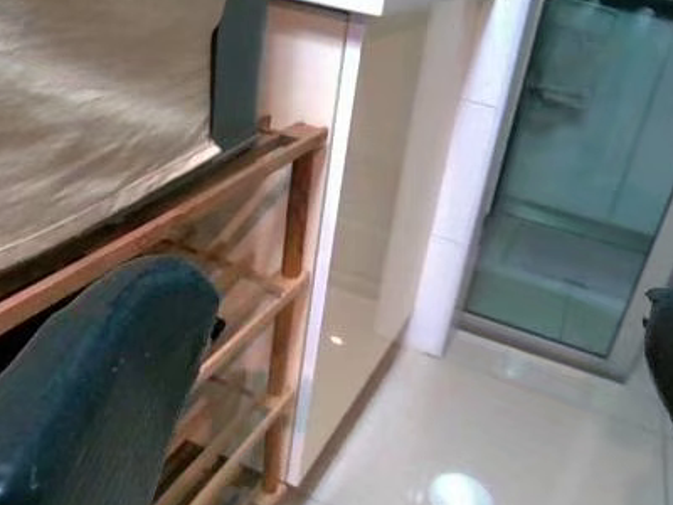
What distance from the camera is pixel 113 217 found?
1.476 feet

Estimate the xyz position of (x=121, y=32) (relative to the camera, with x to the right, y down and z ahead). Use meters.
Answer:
(-0.124, -0.128, 0.400)

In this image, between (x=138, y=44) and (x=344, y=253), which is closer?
(x=138, y=44)

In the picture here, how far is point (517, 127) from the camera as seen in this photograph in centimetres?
130.0

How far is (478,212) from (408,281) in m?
0.178

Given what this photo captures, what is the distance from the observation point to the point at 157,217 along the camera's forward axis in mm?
486

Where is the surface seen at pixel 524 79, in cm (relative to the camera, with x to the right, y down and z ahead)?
(35.6, -32.7, 126.0)

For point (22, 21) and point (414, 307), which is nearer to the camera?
point (22, 21)

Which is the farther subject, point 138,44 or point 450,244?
point 450,244

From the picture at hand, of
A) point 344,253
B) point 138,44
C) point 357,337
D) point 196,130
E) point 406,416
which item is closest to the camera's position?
point 138,44

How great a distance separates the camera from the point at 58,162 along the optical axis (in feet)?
1.262

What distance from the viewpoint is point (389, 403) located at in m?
1.179

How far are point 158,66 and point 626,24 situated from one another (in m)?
0.995

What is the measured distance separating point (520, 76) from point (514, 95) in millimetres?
38

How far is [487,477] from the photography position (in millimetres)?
1065

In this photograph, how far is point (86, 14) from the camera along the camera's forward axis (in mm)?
373

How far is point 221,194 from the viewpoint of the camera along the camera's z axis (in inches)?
21.61

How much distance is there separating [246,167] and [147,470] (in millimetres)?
525

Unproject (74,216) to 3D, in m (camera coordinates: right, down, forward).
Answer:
(-0.153, -0.022, 0.407)

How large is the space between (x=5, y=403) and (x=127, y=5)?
377mm

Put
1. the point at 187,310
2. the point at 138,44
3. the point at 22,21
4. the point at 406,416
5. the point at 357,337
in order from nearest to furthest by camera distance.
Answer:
the point at 187,310
the point at 22,21
the point at 138,44
the point at 357,337
the point at 406,416

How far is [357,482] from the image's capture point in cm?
102.7

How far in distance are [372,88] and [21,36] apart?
1.483ft
